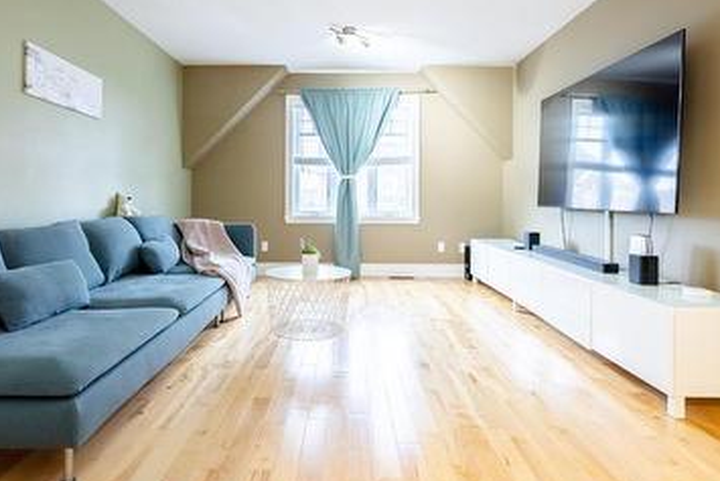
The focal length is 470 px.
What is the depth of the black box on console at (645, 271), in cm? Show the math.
Opposite edges: (643, 254), (643, 285)
Physical size ≈ 16.5 cm
Size in pixels = 285 - 254 = 31 px
Distance = focal length × physical size / size in pixels = 470 × 16.5 / 31 = 250.2 cm
